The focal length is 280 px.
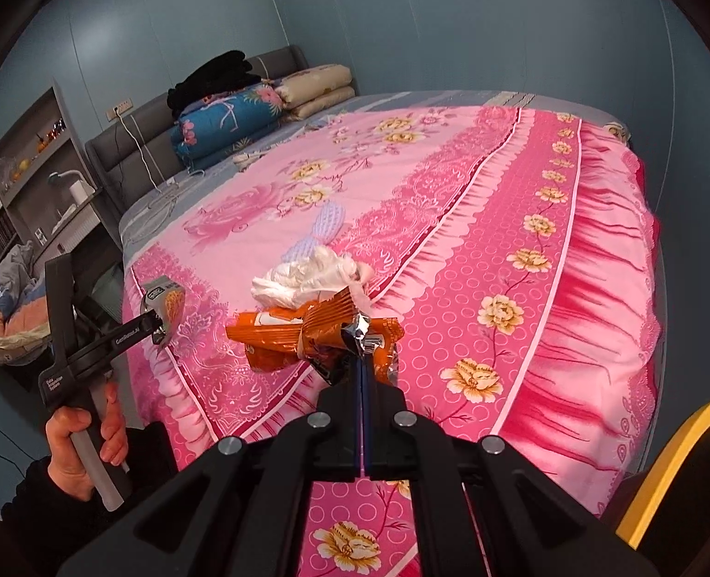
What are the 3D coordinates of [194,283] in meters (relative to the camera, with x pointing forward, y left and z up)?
(0.472, 0.302, 0.010)

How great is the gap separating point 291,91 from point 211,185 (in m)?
0.892

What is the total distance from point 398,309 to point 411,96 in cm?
155.2

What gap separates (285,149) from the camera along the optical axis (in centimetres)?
89.6

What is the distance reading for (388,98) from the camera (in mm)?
1415

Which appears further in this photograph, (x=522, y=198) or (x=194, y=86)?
(x=194, y=86)

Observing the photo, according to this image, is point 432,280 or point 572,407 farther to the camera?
point 432,280

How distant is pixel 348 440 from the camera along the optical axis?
0.078 meters

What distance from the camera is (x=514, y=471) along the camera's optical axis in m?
0.055

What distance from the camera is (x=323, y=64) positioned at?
175.5cm

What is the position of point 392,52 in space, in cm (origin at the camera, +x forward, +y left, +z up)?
(136.6, -23.7, 154.5)

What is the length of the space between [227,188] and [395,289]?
2.622ft

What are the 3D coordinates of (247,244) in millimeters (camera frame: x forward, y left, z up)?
(515, 206, 84)

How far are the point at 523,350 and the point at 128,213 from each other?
1944 millimetres

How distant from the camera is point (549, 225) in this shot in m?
0.325

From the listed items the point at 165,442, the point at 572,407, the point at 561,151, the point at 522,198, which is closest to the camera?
the point at 572,407

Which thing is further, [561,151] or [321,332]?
[561,151]

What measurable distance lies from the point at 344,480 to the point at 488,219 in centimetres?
39.2

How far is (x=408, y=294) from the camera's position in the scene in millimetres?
319

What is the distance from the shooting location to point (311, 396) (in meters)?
0.254

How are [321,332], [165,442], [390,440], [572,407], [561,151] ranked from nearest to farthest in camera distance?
1. [390,440]
2. [321,332]
3. [572,407]
4. [165,442]
5. [561,151]

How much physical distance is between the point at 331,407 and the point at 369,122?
1030 millimetres

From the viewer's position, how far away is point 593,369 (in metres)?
0.179
